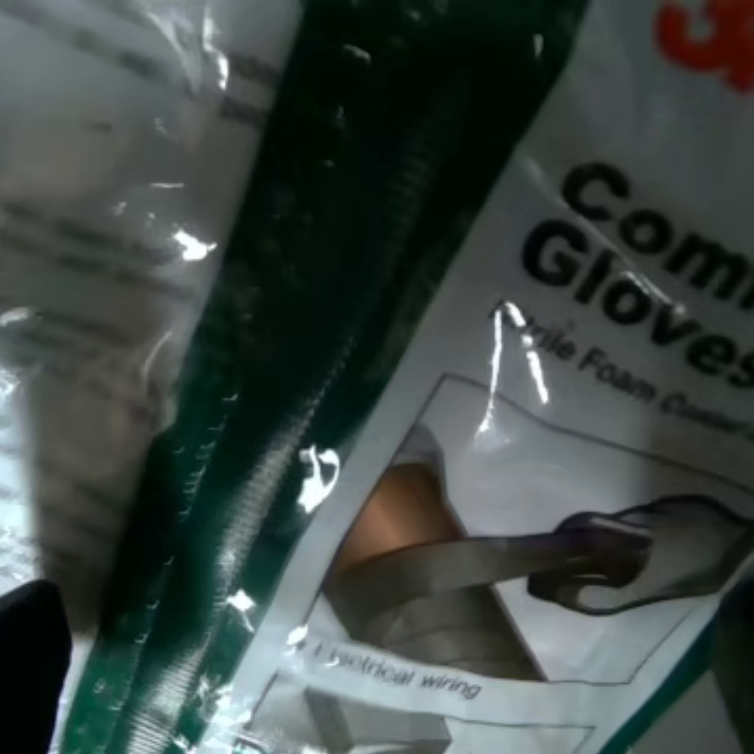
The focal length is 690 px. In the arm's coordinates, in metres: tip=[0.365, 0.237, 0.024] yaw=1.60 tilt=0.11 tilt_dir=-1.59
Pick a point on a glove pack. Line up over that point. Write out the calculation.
Glove pack: pixel (632, 361)
Spot straight below the gripper: (382, 600)
Offset right in the image ≈ 0.030 m
Offset up in the image ≈ 0.039 m
Image right, in the arm's axes = (cos(yaw), sin(yaw)) = (cos(1.60), sin(1.60)) = (-0.029, 1.000)
Image up, in the arm's axes = (-sin(yaw), cos(yaw)) = (-1.000, -0.029)
Move = offset right · image right + offset up · image up = 0.030 · (-0.029, 1.000) + 0.039 · (-1.000, -0.029) = (-0.040, 0.029) m
Target = tip + move = (0.365, 0.237) + (-0.040, 0.029) = (0.325, 0.266) m
Length of the move = √((-0.040)² + 0.029²) = 0.049 m
Lined up before the move (within 0.02 m)? 0.049 ≥ 0.02, so no
